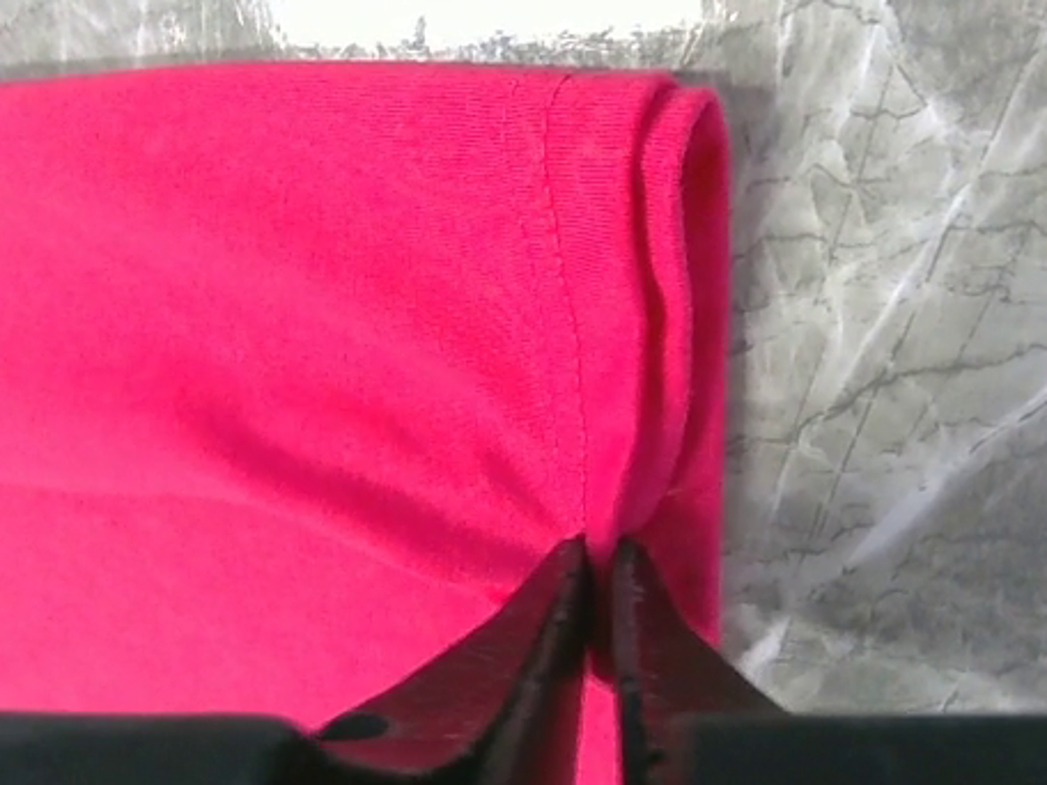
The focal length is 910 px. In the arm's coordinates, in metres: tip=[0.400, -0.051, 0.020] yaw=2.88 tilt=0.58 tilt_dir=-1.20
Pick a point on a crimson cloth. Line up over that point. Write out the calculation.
Crimson cloth: pixel (269, 352)
Where the gripper would land: (598, 561)
Error right in the picture: about -0.063 m
Error up in the picture: about 0.029 m
Picture right, in the arm's axes = (cos(yaw), sin(yaw)) = (cos(2.88), sin(2.88)) = (-0.966, 0.259)
Picture up, in the arm's axes = (-sin(yaw), cos(yaw)) = (-0.259, -0.966)
Move = error right * picture right + error up * picture up = -0.063 * (-0.966, 0.259) + 0.029 * (-0.259, -0.966) = (0.053, -0.044) m
Goal = tip + move = (0.400, -0.051) + (0.053, -0.044) = (0.453, -0.095) m
Distance to move = sqrt(0.053^2 + (-0.044)^2) = 0.069 m
Lined up to begin with (within 0.02 m)? 0.069 >= 0.02, so no
